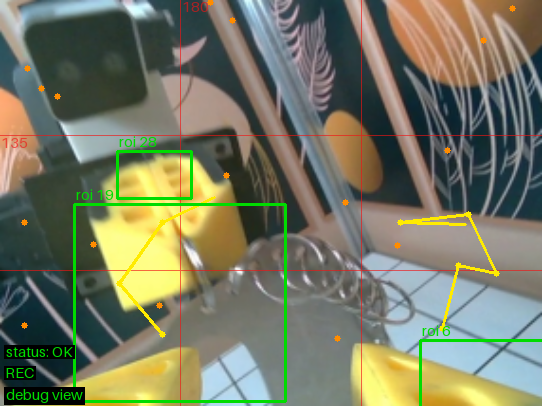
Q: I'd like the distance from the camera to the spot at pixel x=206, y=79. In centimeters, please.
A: 82.5 centimeters.
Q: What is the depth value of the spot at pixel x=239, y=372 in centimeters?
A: 73.0 centimeters.
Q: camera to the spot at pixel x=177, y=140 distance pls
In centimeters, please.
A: 19.3 centimeters.
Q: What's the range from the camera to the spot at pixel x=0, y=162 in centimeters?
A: 69.7 centimeters.
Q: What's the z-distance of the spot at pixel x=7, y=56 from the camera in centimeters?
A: 69.0 centimeters.
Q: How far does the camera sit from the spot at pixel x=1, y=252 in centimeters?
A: 26.4 centimeters.
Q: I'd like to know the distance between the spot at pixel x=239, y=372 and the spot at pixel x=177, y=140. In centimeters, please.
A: 63.0 centimeters.
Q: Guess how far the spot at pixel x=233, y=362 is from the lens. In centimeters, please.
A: 77.1 centimeters.
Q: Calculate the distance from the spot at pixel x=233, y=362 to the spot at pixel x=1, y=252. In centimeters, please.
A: 58.2 centimeters.
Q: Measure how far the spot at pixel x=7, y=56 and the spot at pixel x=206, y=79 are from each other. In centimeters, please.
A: 33.9 centimeters.
